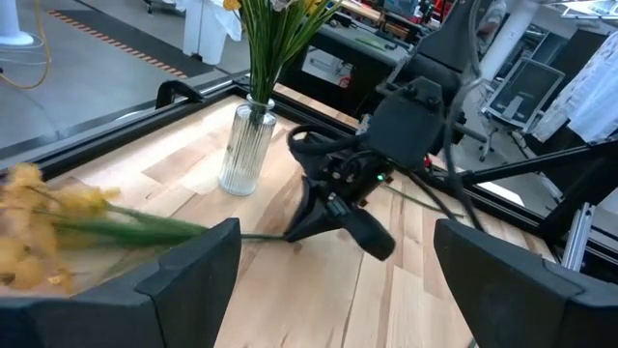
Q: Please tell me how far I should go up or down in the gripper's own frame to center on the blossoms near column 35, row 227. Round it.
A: down: 3 in
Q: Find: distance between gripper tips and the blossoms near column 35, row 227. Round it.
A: about 12 in
